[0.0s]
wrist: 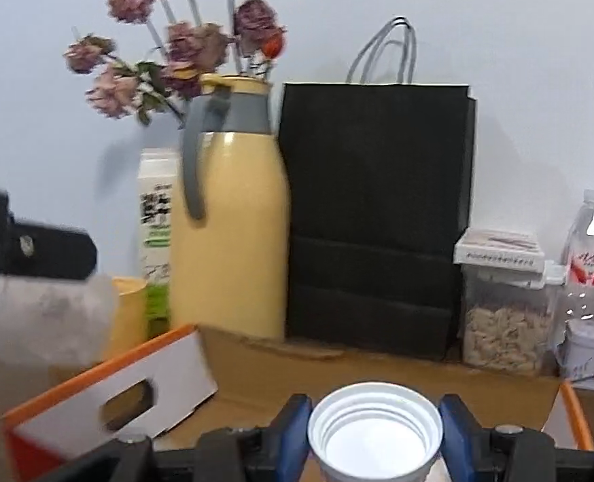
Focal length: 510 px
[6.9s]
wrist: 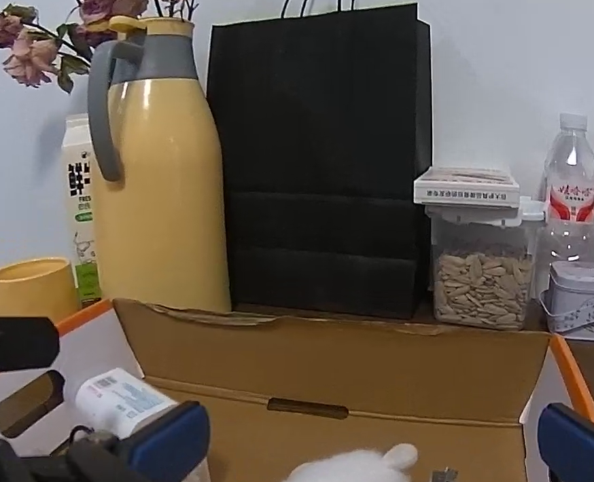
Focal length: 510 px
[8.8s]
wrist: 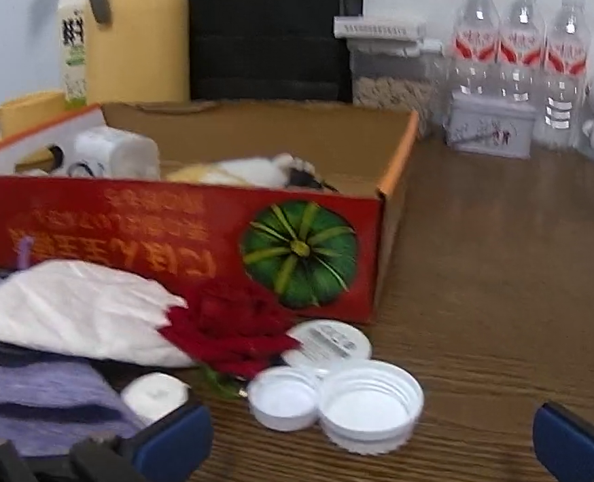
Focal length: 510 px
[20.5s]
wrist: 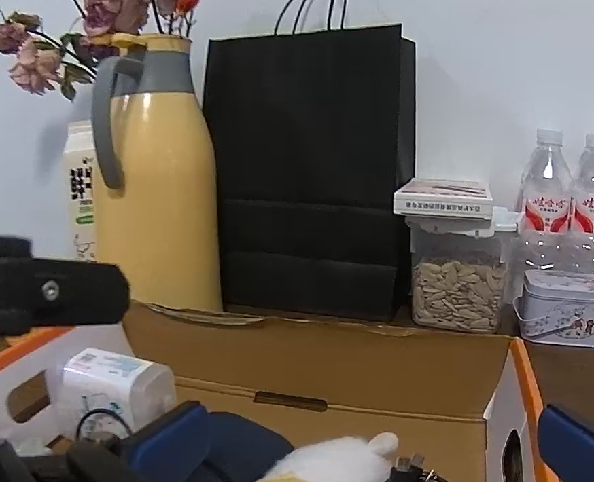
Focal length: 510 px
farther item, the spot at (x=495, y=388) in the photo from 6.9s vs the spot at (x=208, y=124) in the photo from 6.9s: The spot at (x=208, y=124) in the photo from 6.9s.
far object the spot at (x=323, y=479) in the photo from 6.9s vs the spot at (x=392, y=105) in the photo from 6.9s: The spot at (x=392, y=105) in the photo from 6.9s.
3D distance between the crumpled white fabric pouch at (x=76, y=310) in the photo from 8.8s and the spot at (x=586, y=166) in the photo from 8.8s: 0.58 meters.
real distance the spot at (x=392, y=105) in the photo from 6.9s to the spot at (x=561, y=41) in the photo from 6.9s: 0.23 meters.
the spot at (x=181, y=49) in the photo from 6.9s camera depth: 0.47 meters.
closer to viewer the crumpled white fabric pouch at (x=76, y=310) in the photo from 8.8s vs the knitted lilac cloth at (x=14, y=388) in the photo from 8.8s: The knitted lilac cloth.
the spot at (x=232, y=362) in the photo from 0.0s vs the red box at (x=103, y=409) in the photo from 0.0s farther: The spot at (x=232, y=362) in the photo from 0.0s.
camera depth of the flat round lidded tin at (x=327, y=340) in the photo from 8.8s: 0.22 meters.
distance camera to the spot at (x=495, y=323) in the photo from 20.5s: 0.50 meters.
